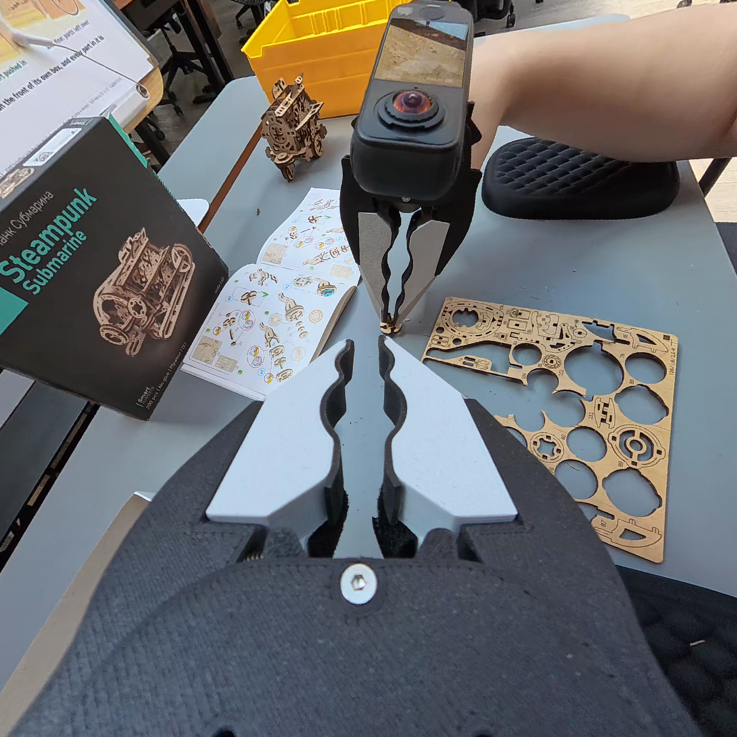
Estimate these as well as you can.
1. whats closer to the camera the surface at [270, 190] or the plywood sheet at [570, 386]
the plywood sheet at [570, 386]
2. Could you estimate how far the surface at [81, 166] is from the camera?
22.3 centimetres
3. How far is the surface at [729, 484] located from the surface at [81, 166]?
49.1 centimetres
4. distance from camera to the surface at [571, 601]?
5.1 centimetres
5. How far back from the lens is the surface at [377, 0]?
52.2 centimetres
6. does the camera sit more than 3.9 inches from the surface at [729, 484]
yep
